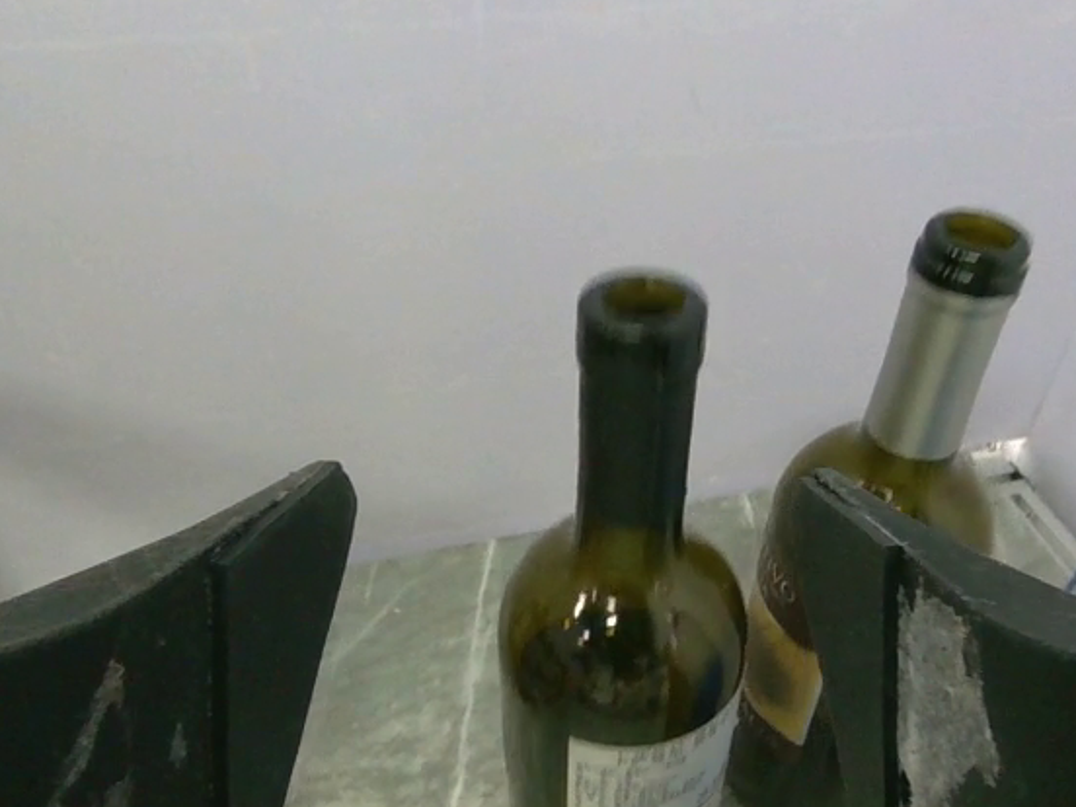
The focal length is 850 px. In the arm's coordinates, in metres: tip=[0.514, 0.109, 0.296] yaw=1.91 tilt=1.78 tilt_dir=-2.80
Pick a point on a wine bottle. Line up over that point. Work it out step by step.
Wine bottle: at (620, 622)
Spot straight below the gripper: (577, 777)
Offset right in the picture ~ 0.010 m
Offset up in the picture ~ 0.018 m
Picture right, in the arm's axes = (cos(yaw), sin(yaw)) = (cos(1.91), sin(1.91)) = (-0.333, 0.943)
Picture up, in the arm's axes = (-sin(yaw), cos(yaw)) = (-0.943, -0.333)
Move = offset right * picture right + offset up * picture up = 0.010 * (-0.333, 0.943) + 0.018 * (-0.943, -0.333) = (-0.020, 0.003) m
Goal = tip + move = (0.514, 0.109) + (-0.020, 0.003) = (0.494, 0.112) m
Distance to move = sqrt((-0.020)**2 + 0.003**2) = 0.02022 m
Lined up before moving (within 0.02 m)? 0.02022 >= 0.02, so no
